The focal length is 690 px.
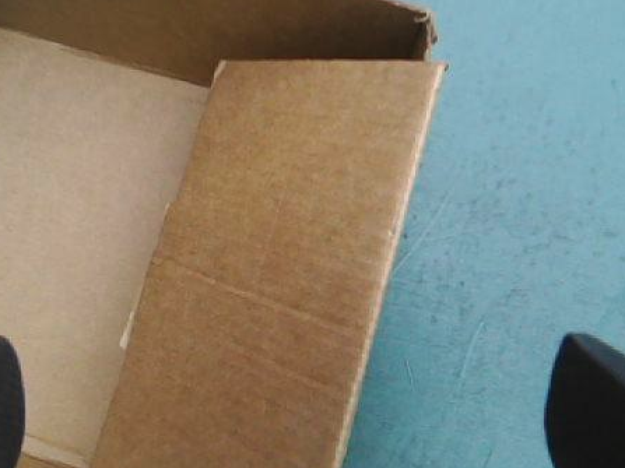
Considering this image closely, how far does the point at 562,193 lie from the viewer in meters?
0.312

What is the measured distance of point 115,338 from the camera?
30.3 cm

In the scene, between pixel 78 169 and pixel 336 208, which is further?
pixel 78 169

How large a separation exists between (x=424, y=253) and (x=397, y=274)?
15 millimetres

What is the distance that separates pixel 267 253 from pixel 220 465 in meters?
0.067

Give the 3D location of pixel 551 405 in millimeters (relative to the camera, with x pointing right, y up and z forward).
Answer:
(41, -30, 125)

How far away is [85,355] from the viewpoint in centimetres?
30.2

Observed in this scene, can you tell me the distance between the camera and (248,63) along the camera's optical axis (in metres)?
0.261

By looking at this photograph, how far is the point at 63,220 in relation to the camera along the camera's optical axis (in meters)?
0.311

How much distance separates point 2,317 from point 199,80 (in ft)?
0.457

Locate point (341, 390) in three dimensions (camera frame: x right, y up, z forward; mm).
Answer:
(8, -43, 193)

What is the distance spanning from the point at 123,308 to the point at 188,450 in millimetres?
97

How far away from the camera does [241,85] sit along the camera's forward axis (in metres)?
0.259

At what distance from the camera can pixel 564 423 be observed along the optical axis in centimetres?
12.0

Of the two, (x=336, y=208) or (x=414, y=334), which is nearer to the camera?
(x=336, y=208)

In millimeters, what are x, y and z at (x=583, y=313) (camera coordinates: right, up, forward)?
(115, -33, 304)

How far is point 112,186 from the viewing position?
1.029ft

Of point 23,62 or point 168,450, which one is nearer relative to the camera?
point 168,450

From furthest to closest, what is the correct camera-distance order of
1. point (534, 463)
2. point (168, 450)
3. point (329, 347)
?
point (534, 463)
point (168, 450)
point (329, 347)

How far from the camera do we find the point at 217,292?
0.236 metres

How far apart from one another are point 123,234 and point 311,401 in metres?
0.148

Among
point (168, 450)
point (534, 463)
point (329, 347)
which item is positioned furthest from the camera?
point (534, 463)

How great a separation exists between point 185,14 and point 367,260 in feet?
0.432
